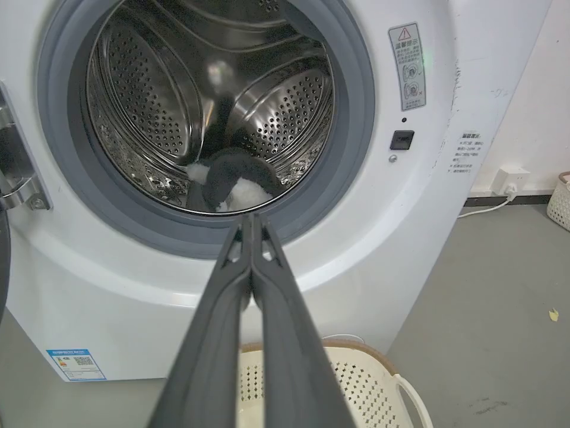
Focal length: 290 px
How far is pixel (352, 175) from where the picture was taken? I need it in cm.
I'd say 34.6 cm.
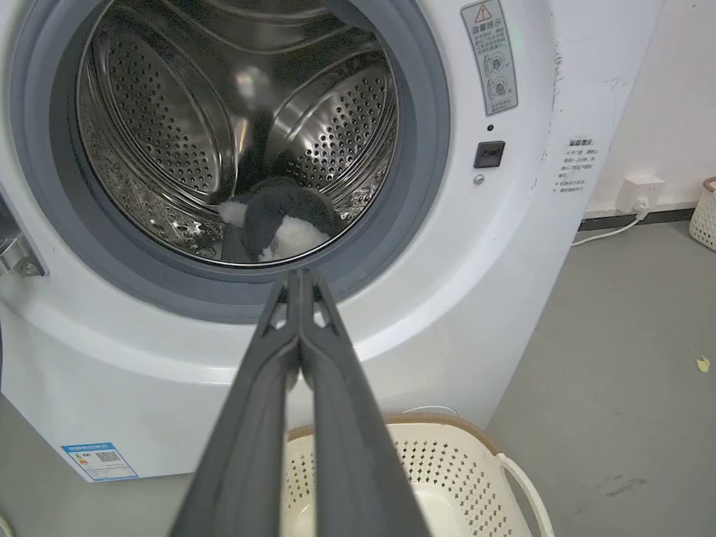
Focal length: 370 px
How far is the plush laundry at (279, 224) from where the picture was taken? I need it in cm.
I'd say 51.6 cm.
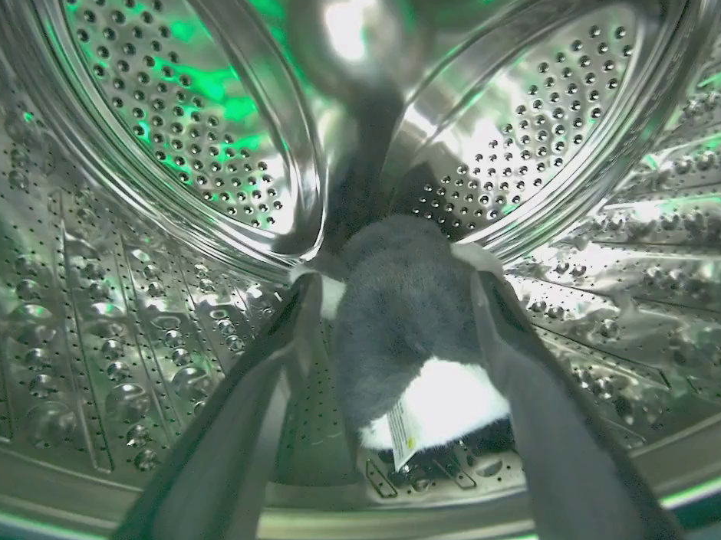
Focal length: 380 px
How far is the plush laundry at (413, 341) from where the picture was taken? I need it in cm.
I'd say 22.2 cm.
